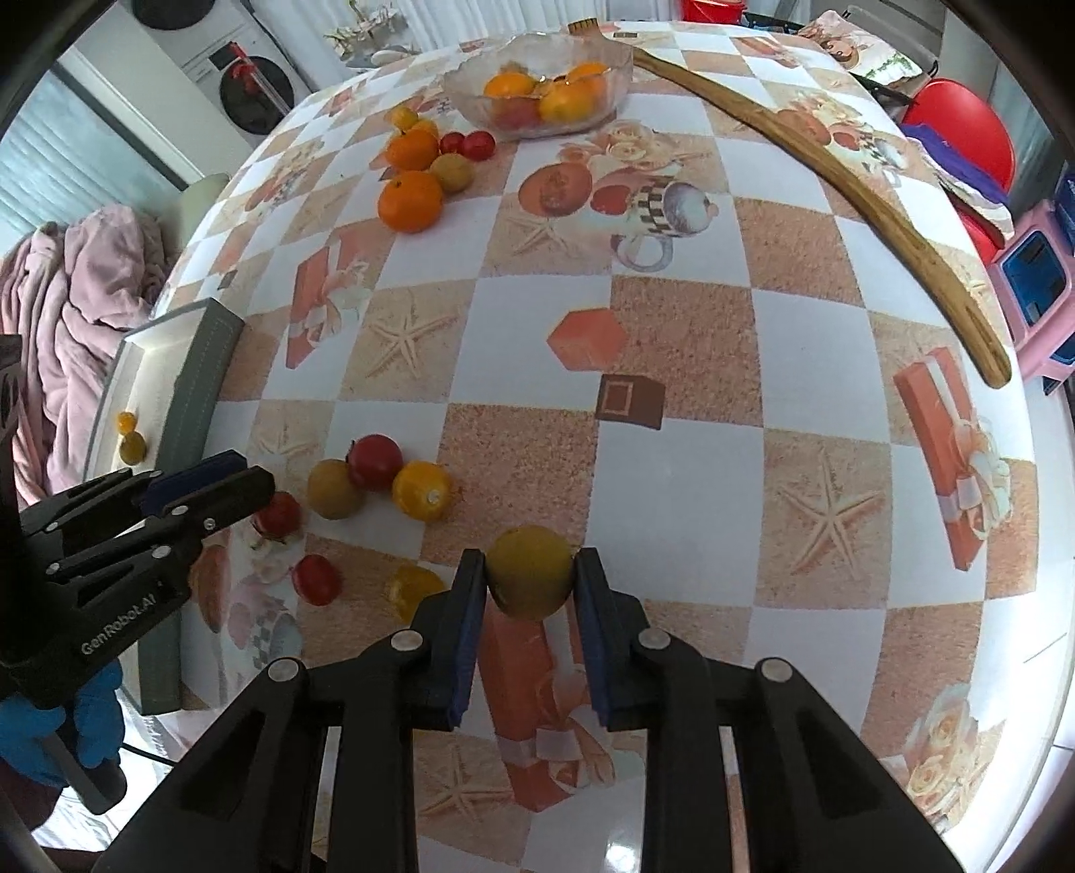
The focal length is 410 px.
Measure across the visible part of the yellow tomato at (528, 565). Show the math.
Physical size ≈ 2.7 cm
Endpoints: (523, 619), (532, 524)
Size in the image = sqrt((532 - 523)^2 + (619 - 524)^2) = 95 px
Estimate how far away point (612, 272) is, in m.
0.171
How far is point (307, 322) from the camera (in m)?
0.213
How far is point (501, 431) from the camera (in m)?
0.164
